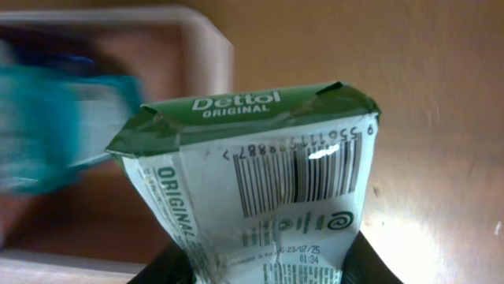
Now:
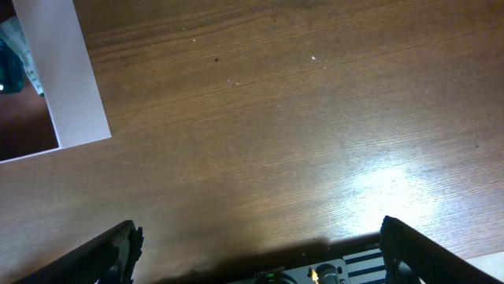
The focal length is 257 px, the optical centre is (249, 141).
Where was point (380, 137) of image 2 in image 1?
out of view
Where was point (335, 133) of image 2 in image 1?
out of view
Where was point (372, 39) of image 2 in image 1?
out of view
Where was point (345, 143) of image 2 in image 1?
out of view
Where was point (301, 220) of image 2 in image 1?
out of view
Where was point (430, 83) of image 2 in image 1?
out of view
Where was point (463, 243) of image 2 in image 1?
out of view
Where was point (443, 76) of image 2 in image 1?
out of view
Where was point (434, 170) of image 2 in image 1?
out of view
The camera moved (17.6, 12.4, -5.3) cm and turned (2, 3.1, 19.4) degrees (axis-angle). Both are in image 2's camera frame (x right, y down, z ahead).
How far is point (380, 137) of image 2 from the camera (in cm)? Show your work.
Same point in image 1: out of view, so can't triangulate
Depth ≈ 33.5 cm
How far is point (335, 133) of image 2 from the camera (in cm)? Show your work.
Same point in image 1: out of view, so can't triangulate
Depth ≈ 33.5 cm
